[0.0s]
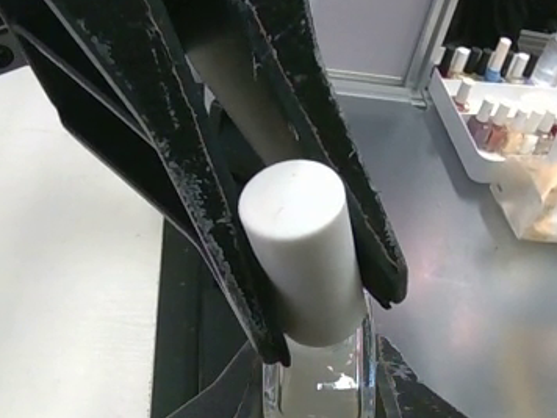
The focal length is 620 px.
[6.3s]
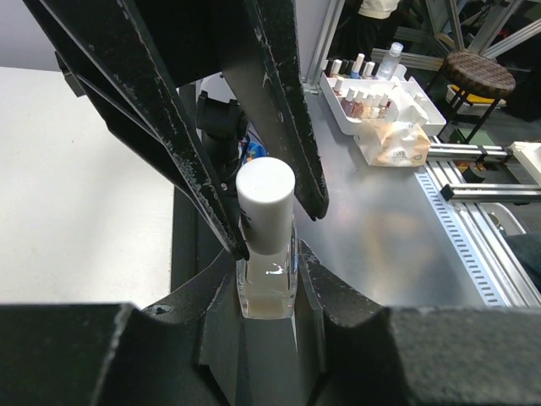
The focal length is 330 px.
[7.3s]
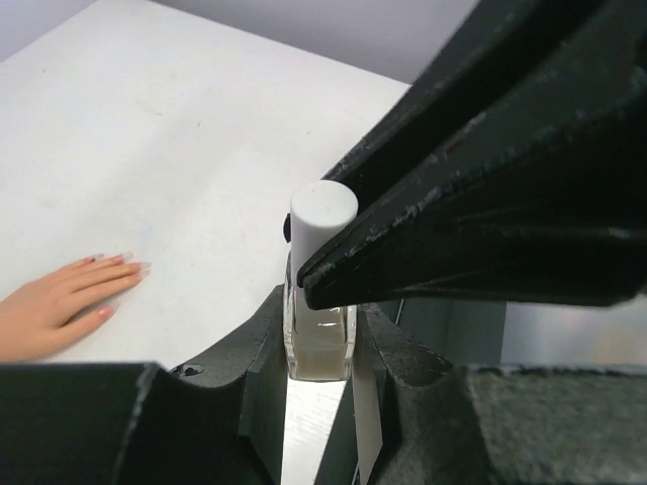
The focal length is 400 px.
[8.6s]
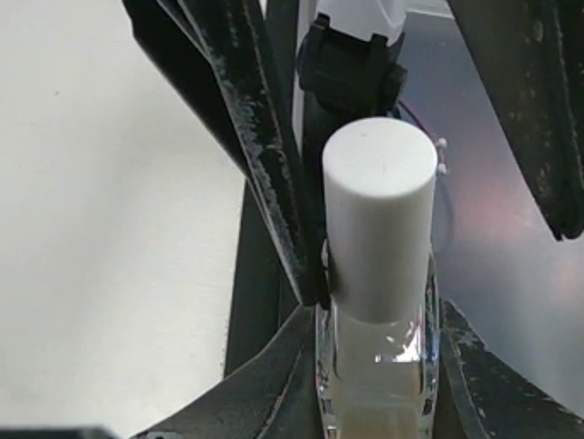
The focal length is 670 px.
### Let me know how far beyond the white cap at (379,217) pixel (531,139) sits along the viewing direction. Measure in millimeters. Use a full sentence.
Measured from the camera, pixel (531,139) sits behind the white cap at (379,217) by 24 mm.

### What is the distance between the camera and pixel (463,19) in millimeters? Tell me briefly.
The distance from the camera to pixel (463,19) is 142 mm.

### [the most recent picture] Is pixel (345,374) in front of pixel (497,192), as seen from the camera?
yes

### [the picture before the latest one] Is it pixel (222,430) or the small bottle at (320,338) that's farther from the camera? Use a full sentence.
Between the small bottle at (320,338) and pixel (222,430), the one that lies farther from the camera is the small bottle at (320,338).

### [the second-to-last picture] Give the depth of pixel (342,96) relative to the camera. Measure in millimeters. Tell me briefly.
Along the camera's viewing axis, pixel (342,96) is 707 mm out.

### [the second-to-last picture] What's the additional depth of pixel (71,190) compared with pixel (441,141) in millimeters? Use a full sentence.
Relative to the camera, pixel (71,190) is deeper than pixel (441,141) by 437 mm.

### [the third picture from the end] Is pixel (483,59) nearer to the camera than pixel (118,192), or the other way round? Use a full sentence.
Pixel (118,192) and pixel (483,59) differ in depth, and the closer of them is pixel (118,192).

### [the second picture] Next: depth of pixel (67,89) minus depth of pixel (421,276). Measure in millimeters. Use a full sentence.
Along the optical axis, pixel (67,89) is offset behind pixel (421,276) by 108 mm.

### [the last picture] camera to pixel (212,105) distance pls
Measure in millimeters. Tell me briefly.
The depth of pixel (212,105) is 142 mm.

